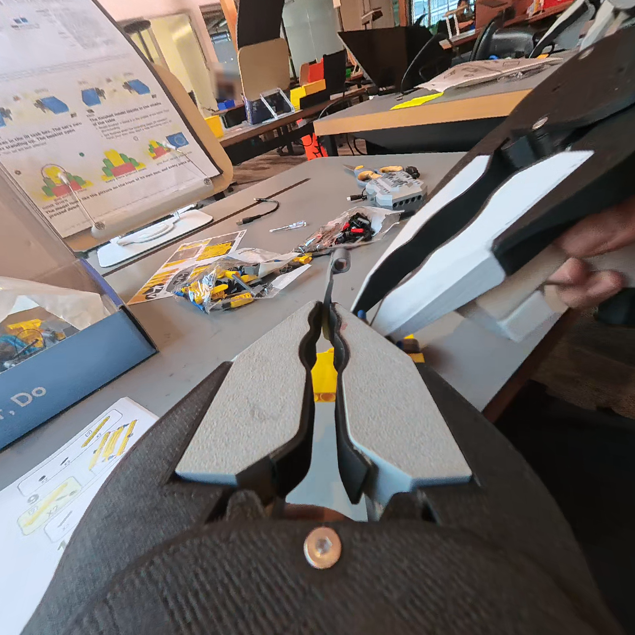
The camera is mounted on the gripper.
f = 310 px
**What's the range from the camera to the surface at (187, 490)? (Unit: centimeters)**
about 6.1 cm

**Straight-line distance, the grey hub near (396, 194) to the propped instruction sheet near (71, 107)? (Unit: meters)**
about 0.518 m

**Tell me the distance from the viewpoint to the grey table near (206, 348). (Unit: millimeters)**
about 292 mm

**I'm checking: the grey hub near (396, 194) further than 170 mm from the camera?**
yep

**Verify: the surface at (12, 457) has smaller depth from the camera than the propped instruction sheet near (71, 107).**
yep

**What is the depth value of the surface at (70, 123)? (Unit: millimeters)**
about 500 mm

